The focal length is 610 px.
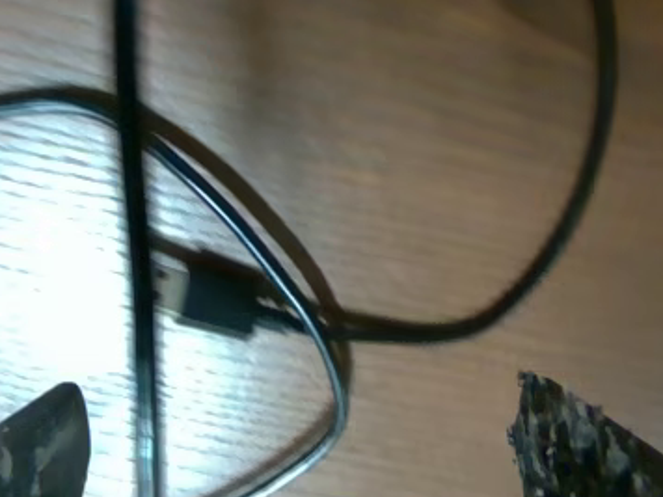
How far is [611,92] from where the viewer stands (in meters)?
0.158

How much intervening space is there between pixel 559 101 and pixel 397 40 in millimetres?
46

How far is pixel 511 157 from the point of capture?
0.532 ft

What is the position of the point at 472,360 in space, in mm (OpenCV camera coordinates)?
(42, 34, 188)

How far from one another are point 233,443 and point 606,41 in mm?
155

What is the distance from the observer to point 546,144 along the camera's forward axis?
162mm

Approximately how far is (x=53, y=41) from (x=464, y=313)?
13.2 centimetres

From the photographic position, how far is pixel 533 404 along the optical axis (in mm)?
92

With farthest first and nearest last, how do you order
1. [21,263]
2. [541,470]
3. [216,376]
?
[216,376], [21,263], [541,470]

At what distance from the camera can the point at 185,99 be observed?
14.5 cm

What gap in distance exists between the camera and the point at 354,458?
0.650 feet

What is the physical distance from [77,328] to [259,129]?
0.254 feet

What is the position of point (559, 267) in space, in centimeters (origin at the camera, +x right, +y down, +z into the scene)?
(6.5, 0.5, 17.8)

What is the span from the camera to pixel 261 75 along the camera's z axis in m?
0.145

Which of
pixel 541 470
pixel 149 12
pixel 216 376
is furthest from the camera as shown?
pixel 216 376

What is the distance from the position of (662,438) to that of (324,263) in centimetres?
13.3

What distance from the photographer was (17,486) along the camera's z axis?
0.225 feet

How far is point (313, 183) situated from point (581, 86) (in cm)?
7.2

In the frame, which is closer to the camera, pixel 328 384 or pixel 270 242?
pixel 270 242

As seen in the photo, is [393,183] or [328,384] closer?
[393,183]

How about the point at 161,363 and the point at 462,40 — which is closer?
the point at 462,40

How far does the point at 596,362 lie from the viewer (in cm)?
19.3

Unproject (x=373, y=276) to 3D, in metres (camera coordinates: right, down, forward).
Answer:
(0.011, 0.008, 0.172)
